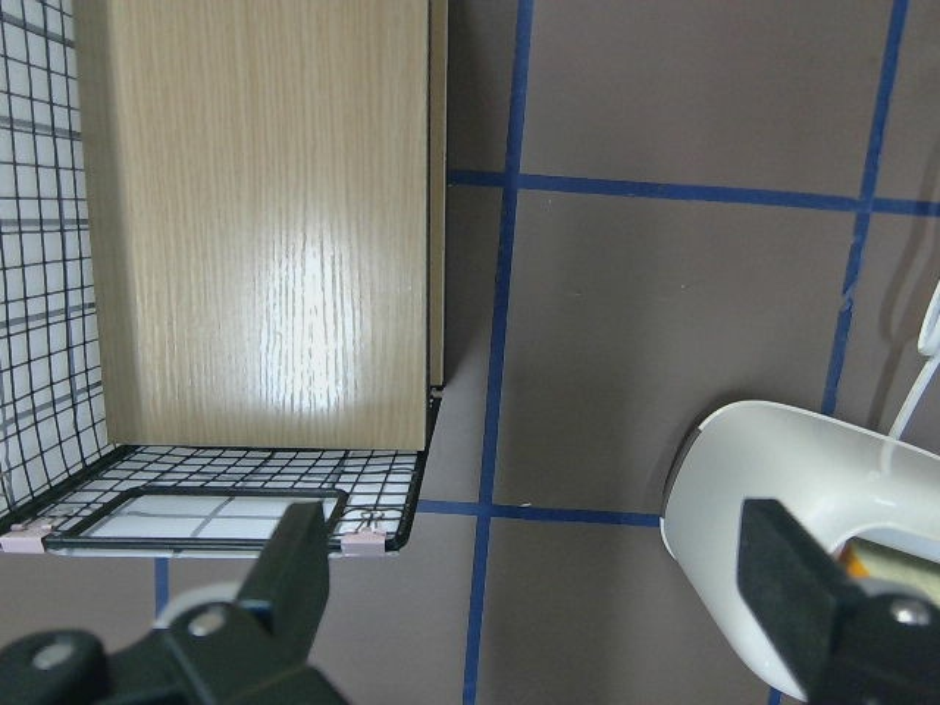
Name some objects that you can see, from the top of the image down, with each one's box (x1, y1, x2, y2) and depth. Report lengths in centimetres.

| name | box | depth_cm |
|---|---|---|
| light wooden board | [75, 0, 429, 449] | 38.3 |
| black wire crate | [0, 0, 426, 555] | 37.5 |
| light wooden board | [429, 0, 448, 385] | 39.7 |

